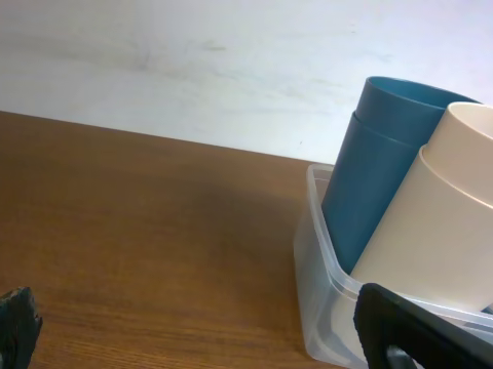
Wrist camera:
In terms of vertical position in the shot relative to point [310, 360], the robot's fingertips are further up.
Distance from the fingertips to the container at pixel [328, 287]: 173 mm.
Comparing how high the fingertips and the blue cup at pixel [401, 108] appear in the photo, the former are lower.
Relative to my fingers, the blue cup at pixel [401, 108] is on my right.
